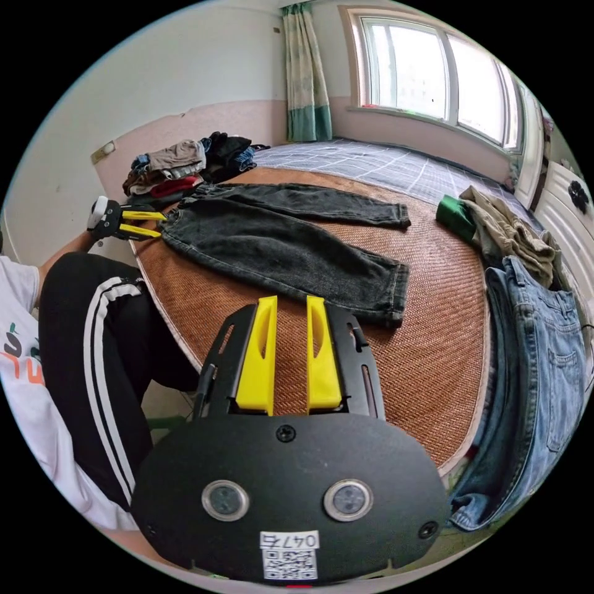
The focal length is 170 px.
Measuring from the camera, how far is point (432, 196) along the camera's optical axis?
453mm

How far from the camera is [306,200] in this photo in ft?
1.36

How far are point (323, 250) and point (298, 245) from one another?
1.87 inches

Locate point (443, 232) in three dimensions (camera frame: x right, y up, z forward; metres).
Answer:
(0.355, 0.168, 0.316)

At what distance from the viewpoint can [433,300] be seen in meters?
0.22

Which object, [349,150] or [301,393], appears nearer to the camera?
[301,393]

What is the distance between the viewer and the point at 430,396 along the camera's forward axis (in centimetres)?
14.5

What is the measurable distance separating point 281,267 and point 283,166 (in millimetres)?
755

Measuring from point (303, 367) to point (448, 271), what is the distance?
1.021ft

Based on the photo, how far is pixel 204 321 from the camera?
0.772 ft

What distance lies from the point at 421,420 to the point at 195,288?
1.234ft

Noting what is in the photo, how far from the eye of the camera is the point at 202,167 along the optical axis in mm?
532

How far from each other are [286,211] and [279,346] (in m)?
0.32

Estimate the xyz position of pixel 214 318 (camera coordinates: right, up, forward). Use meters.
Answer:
(-0.123, -0.026, 0.234)

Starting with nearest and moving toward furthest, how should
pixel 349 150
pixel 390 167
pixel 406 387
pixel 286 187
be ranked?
pixel 406 387
pixel 286 187
pixel 390 167
pixel 349 150

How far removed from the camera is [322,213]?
373 mm

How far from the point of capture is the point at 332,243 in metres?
0.29

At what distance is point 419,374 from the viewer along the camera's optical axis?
163mm

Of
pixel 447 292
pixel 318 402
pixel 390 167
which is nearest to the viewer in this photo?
pixel 318 402

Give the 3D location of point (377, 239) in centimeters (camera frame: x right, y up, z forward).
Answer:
(15.6, 12.3, 31.3)

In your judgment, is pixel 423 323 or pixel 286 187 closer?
pixel 423 323

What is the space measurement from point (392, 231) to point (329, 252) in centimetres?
17.0

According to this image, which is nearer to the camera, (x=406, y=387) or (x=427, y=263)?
(x=406, y=387)
